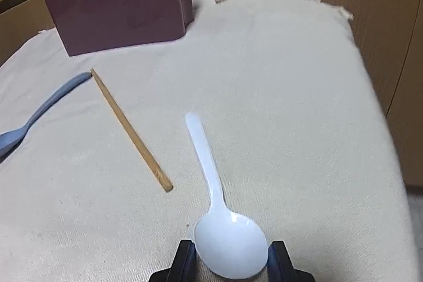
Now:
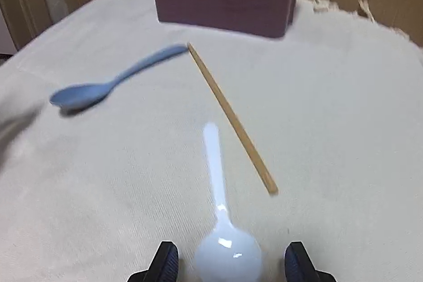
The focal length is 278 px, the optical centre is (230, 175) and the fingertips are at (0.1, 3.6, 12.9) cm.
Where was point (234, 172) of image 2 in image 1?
[131, 180]
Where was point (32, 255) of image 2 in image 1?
out of view
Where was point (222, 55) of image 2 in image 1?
[125, 71]
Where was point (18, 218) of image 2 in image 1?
out of view
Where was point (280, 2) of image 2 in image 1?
[172, 2]
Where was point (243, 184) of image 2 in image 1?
[140, 188]
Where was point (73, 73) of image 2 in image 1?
out of view
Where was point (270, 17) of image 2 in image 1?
[168, 20]
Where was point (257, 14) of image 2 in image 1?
[156, 22]
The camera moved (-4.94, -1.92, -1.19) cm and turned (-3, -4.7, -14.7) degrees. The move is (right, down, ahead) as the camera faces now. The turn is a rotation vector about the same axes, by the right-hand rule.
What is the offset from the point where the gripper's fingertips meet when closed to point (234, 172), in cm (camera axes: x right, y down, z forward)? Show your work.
Match in image 1: (131, 180)
Lens distortion: small
With the camera's turn undone = (131, 180) rotated by (3, 4.7, 14.7) degrees = (159, 144)
Disparity in x = 159 − 234 = -75 px
Pixels from centre = 159 − 230 = -71 px
Depth = (focal length × move right − pixels from centre × move ahead) ÷ disparity = (278 × (-4.94) − (-71) × (-1.19)) ÷ (-75) = (-1373.32 − 84.49) ÷ (-75) = -1457.81 ÷ (-75) = 19.4 cm
Right of the camera = (x − centre x) × depth ÷ focal length = (234 − 230) × 19.4 ÷ 278 = 0.3 cm
Down from the camera = (y − centre y) × depth ÷ focal length = (172 − 175) × 19.4 ÷ 278 = -0.2 cm
From the fingertips = (right, down, depth) − fingertips = (0.3, -0.2, 19.4) − (0.1, 3.6, 12.9) = (0.2, -3.8, 6.5) cm
Is that point where the fingertips would close? no
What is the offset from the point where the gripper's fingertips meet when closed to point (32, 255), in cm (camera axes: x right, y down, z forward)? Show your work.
Match in image 1: out of view, so can't triangulate
Estimated depth ≈ 14.5 cm
Right of the camera ≈ -13.2 cm
Down from the camera ≈ 5.4 cm
From the fingertips = (right, down, depth) − fingertips = (-13.2, 5.4, 14.5) − (0.1, 3.6, 12.9) = (-13.3, 1.8, 1.6) cm
Is that point where the fingertips would close? no
